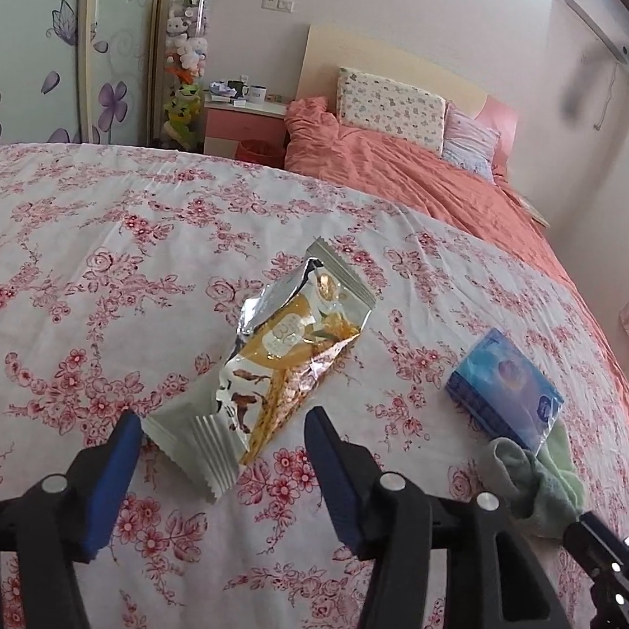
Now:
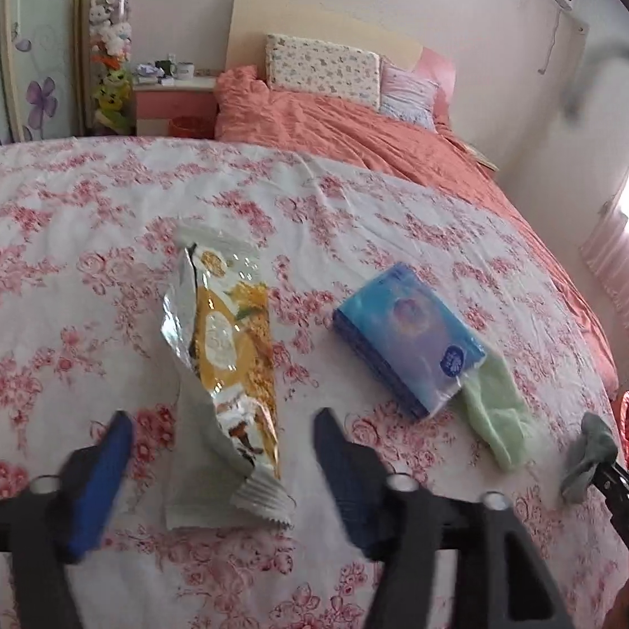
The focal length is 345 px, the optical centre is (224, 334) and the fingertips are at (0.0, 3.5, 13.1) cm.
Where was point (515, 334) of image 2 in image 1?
[571, 402]
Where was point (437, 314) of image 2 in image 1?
[529, 371]
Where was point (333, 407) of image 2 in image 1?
[439, 460]
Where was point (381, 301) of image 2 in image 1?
[488, 363]
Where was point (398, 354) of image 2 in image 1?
[506, 406]
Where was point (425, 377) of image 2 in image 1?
[528, 423]
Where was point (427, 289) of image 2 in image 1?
[518, 351]
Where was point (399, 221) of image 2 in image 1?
[484, 284]
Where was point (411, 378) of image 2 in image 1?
[518, 425]
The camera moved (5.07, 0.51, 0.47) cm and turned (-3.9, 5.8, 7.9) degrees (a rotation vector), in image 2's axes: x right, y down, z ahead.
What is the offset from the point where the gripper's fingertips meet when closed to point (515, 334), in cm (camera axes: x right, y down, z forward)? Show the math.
Match in image 1: (571, 402)
Lens distortion: too large to triangulate
Estimated depth ≈ 20.0 cm
Right of the camera ≈ 23.1 cm
Down from the camera ≈ 0.0 cm
Offset = (right, down, depth) − fingertips = (23.1, 0.0, 20.0) − (0.0, 3.5, 13.1) = (23.1, -3.5, 6.9) cm
Between the fingers? no
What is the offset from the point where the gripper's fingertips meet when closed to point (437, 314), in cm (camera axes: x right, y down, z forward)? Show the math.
Match in image 1: (529, 371)
Lens distortion: too large to triangulate
Estimated depth ≈ 15.1 cm
Right of the camera ≈ 10.9 cm
Down from the camera ≈ -1.0 cm
Offset = (right, down, depth) − fingertips = (10.9, -1.0, 15.1) − (0.0, 3.5, 13.1) = (10.9, -4.5, 2.0) cm
Between the fingers? no
